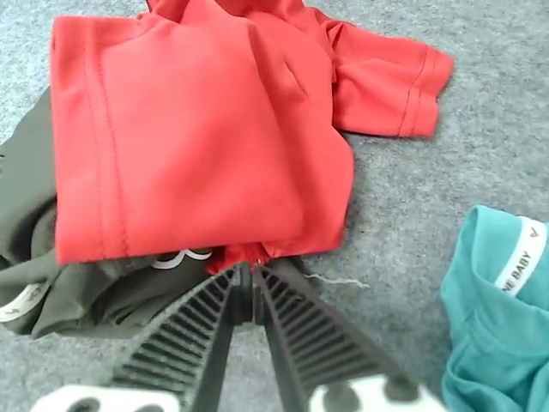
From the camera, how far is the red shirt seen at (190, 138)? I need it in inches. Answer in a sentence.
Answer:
The depth of the red shirt seen at (190, 138) is 5.2 in.
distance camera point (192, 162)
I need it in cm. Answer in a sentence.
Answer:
From where the picture was taken, point (192, 162) is about 12.8 cm away.
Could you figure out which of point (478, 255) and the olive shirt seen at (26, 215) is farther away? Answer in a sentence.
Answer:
Between point (478, 255) and the olive shirt seen at (26, 215), the object deeper in the scene is point (478, 255).
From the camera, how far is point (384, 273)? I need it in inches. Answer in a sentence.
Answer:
Along the camera's viewing axis, point (384, 273) is 7.7 in out.
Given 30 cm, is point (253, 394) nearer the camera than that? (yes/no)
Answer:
Yes.
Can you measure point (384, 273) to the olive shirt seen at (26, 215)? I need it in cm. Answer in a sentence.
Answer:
The segment joining point (384, 273) and the olive shirt seen at (26, 215) has a length of 15.7 cm.
